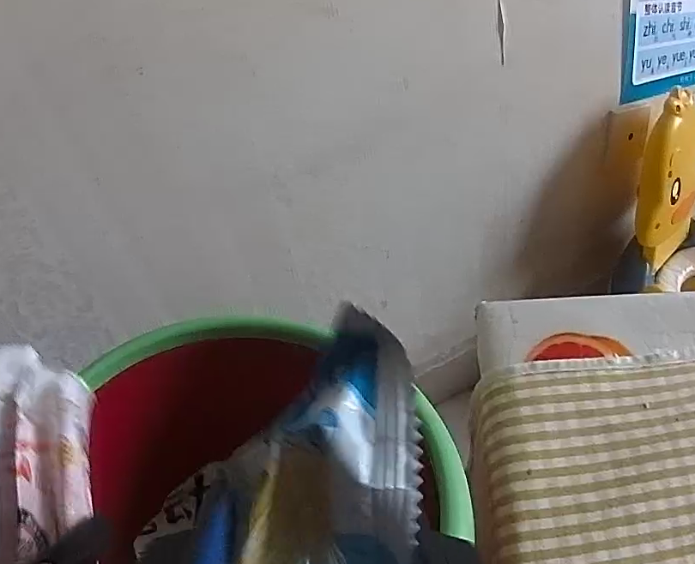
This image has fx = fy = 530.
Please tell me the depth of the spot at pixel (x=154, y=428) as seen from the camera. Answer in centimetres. 31.8
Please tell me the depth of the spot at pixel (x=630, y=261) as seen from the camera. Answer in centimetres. 67.6
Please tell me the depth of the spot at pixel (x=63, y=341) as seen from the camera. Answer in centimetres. 44.0
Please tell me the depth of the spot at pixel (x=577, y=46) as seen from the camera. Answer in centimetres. 49.9
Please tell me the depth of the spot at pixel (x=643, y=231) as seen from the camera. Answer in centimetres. 60.3
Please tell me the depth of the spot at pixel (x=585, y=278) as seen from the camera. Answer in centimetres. 77.3
